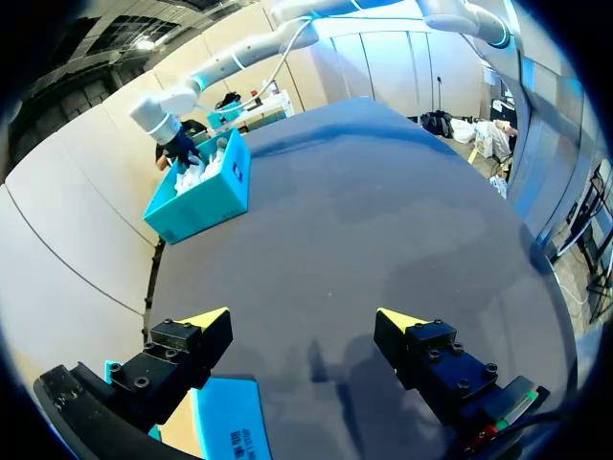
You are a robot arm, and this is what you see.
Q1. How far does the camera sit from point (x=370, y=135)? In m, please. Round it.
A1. roughly 0.6 m

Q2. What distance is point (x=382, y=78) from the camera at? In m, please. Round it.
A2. roughly 1.6 m

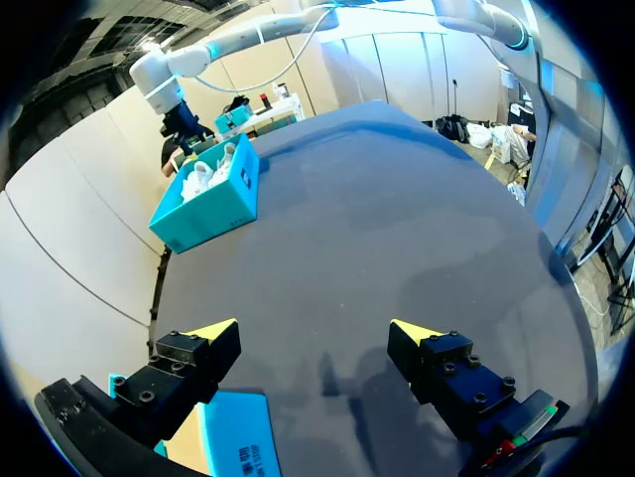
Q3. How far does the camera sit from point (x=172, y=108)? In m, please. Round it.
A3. roughly 0.4 m

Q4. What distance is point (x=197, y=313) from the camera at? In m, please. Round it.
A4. roughly 0.4 m

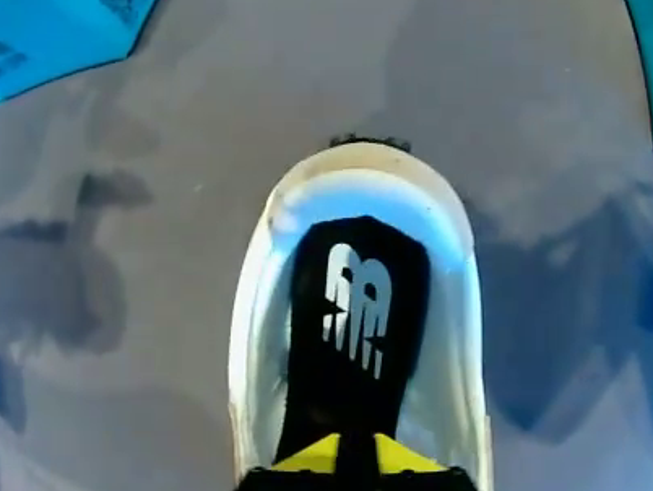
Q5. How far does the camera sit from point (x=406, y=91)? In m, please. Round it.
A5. roughly 0.2 m

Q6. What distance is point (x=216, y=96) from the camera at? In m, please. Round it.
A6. roughly 0.2 m

